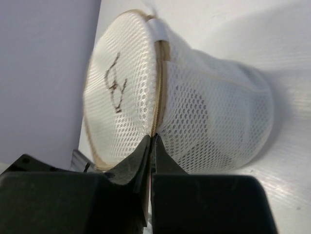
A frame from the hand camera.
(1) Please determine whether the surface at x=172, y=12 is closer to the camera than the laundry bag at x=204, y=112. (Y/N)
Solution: N
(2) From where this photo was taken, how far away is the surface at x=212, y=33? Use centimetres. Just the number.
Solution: 31.6
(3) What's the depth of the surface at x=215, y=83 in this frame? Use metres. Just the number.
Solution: 0.173
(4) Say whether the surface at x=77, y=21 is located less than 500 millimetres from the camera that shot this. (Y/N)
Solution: N
